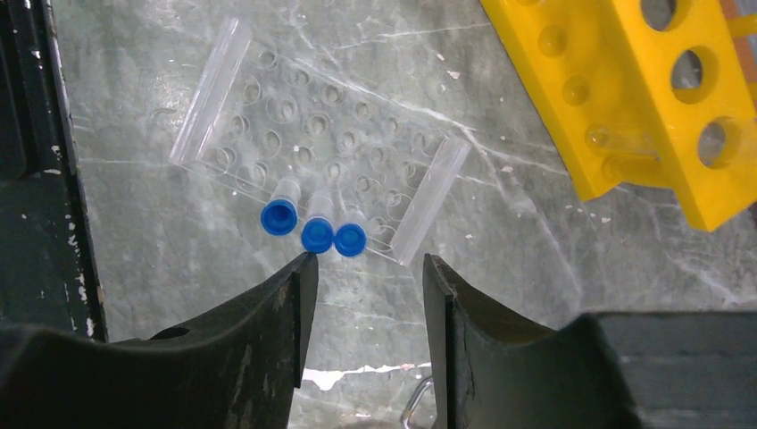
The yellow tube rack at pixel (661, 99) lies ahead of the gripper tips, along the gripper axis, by 5.1 cm.
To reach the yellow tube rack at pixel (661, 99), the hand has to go right.
